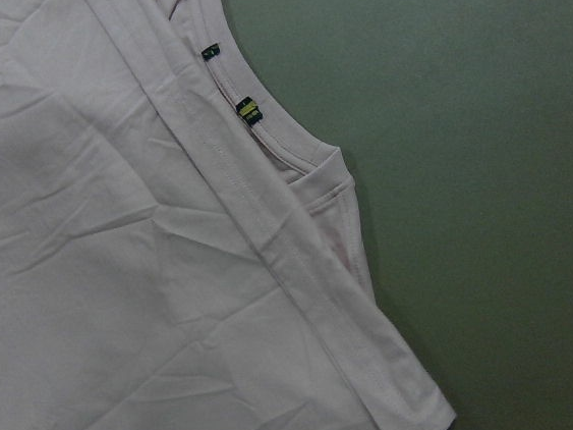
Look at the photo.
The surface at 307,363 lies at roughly 29 centimeters from the camera.
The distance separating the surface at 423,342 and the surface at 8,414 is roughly 30 centimeters.
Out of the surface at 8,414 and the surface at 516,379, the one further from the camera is the surface at 8,414.
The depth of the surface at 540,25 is 26 centimeters.
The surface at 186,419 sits 31 centimeters from the camera.
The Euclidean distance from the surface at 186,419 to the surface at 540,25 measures 32 centimeters.
